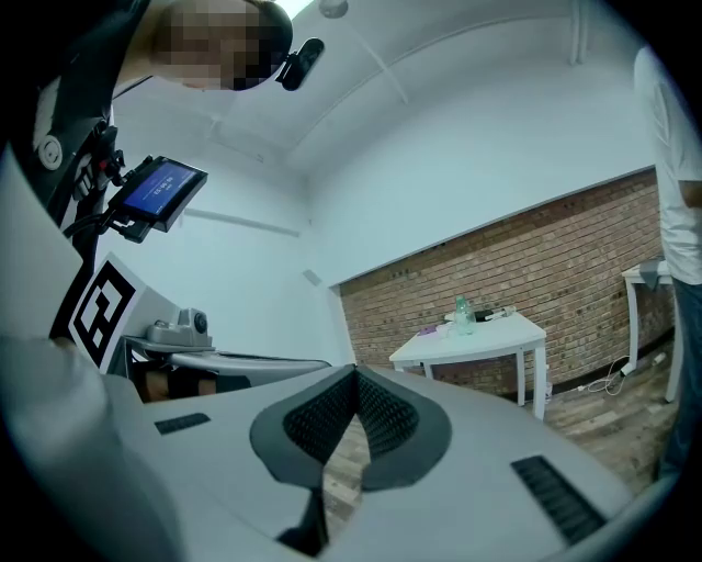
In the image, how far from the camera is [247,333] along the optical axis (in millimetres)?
1172

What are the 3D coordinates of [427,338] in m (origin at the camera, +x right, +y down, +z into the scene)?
(0.484, 0.384, 1.061)

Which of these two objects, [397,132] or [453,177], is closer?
[453,177]

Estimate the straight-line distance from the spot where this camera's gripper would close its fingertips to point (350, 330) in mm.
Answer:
1792

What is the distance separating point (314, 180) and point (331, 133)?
66.7 cm

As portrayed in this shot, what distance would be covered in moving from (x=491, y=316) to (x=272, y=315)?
1741 millimetres

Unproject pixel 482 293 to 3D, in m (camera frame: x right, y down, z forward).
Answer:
(0.932, 0.078, 1.061)

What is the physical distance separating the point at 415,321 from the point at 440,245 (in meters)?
0.68

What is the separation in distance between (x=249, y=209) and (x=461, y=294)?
2098 millimetres

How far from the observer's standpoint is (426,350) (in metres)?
0.84

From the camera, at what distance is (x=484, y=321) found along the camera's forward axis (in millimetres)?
956

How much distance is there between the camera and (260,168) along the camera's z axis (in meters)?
1.59

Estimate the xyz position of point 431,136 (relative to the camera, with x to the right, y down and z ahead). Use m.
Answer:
(0.656, -1.293, 1.098)

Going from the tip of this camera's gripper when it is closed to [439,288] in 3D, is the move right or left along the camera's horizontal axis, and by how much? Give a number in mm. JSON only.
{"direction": "right", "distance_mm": 677}

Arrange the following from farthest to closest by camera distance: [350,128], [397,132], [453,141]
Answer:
1. [350,128]
2. [397,132]
3. [453,141]

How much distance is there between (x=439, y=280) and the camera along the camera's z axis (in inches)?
49.91

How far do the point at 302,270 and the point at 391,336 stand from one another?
1177 mm

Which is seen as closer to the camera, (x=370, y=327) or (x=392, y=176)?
(x=392, y=176)

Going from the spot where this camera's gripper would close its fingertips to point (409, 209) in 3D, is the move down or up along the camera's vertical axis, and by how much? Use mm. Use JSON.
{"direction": "up", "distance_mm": 669}

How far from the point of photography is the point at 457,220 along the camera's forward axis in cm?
104.9

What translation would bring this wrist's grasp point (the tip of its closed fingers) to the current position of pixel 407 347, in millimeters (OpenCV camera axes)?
(331, 362, 896)

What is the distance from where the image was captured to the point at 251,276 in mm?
1332

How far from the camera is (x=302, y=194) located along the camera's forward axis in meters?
2.04

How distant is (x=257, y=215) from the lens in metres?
1.48

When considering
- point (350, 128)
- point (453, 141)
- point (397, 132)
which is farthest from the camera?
point (350, 128)

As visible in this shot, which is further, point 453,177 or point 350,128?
point 350,128

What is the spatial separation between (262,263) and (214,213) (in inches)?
25.65
